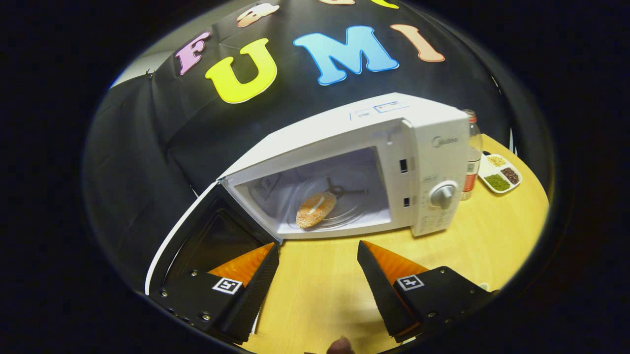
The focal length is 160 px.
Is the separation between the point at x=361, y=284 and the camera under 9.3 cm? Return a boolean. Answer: False
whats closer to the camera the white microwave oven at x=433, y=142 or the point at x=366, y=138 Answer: white microwave oven at x=433, y=142
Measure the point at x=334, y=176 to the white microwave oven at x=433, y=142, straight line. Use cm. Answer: 36.2
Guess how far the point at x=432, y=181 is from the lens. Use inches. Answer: 6.3
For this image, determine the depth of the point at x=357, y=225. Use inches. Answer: 11.6
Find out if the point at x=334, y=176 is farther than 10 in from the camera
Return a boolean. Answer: True
